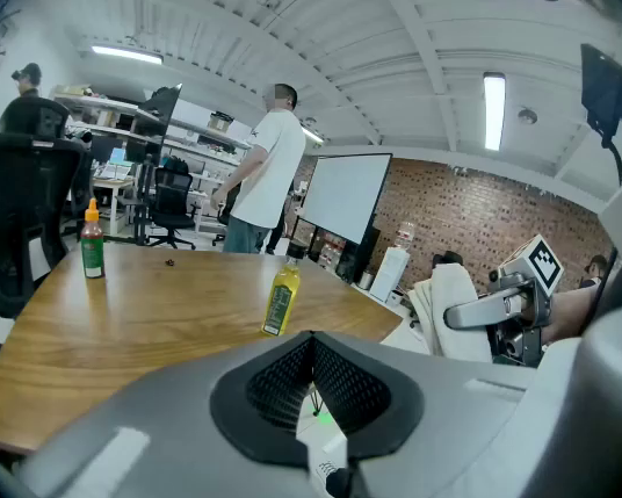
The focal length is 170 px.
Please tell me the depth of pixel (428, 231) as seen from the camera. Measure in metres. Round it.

2.58 m.

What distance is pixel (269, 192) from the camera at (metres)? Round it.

1.03 m.

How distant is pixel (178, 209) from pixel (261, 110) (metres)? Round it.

3.05 m.

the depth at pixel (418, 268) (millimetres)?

2671 mm.

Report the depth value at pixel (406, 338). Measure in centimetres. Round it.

187 cm.

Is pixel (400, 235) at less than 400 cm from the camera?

Yes.

